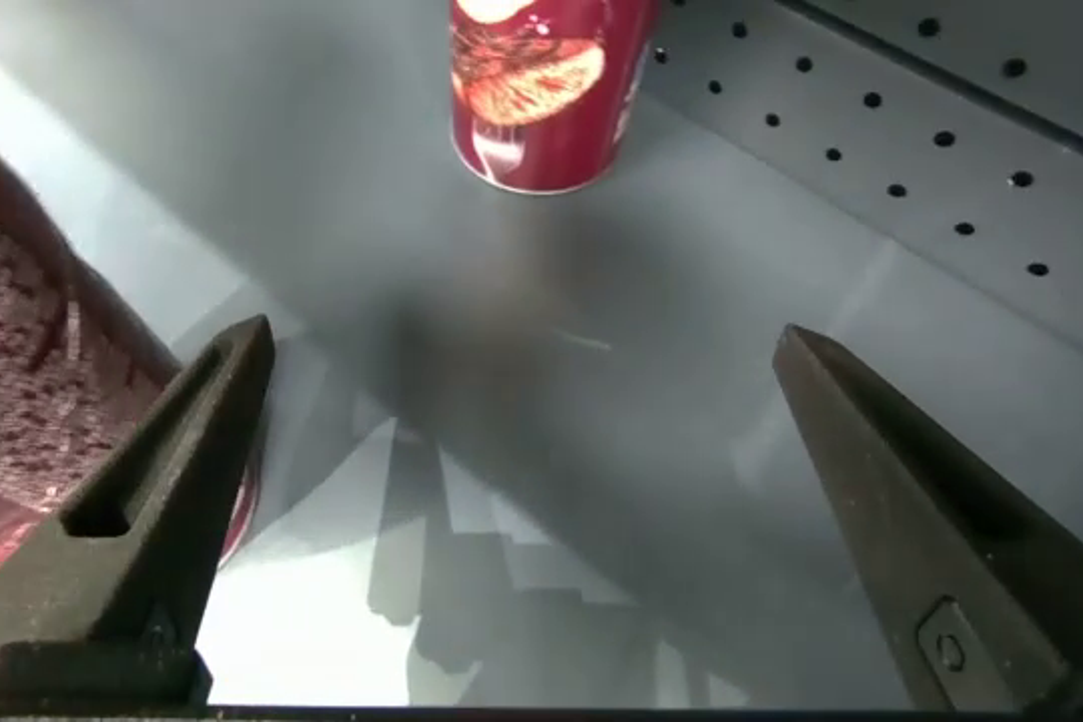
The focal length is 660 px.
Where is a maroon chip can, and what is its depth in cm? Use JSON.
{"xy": [546, 53], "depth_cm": 18.5}
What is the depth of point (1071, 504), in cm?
20.1
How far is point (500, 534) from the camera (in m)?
0.194
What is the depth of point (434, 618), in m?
0.184
